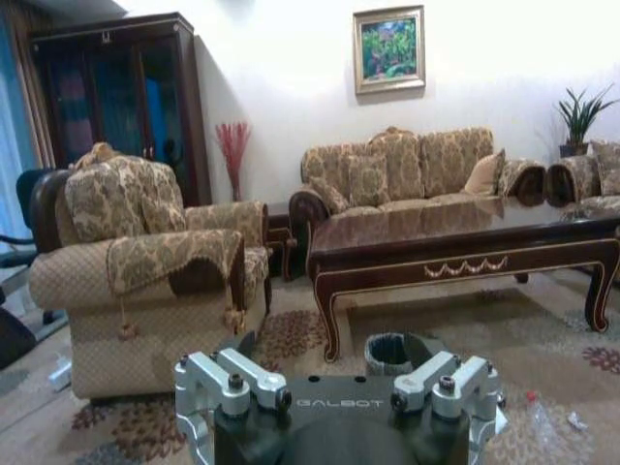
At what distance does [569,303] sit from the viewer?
2016 mm

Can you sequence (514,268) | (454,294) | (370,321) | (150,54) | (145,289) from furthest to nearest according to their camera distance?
(150,54) → (454,294) → (370,321) → (514,268) → (145,289)

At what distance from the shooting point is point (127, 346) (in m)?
1.585

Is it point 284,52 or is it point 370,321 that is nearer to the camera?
point 370,321

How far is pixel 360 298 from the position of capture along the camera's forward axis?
8.223 feet

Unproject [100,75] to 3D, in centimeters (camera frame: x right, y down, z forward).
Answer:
(-219.8, -122.4, 321.9)

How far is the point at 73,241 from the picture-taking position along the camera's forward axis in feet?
5.029

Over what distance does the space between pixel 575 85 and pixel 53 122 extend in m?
5.636

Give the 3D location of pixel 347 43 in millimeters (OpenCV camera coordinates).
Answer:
(376, -1577, 3454)

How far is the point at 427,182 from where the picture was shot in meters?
3.282

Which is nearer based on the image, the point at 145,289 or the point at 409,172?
the point at 145,289

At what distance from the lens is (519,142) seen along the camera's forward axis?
3.521 meters

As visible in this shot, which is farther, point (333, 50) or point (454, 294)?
point (333, 50)

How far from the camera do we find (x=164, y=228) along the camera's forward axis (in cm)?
183.7

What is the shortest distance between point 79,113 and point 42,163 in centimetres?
51.9

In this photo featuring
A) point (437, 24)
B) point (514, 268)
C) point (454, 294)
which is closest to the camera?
point (514, 268)

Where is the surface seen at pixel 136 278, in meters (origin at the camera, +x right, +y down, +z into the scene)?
(-0.788, 0.151, 1.388)

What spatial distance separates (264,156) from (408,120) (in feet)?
5.458

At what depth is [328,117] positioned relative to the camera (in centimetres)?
356.2

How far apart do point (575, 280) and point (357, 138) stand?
220.9 centimetres

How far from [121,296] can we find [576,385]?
209.2 centimetres

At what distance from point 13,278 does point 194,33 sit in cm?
243.6

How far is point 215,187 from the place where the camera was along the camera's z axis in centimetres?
370.3
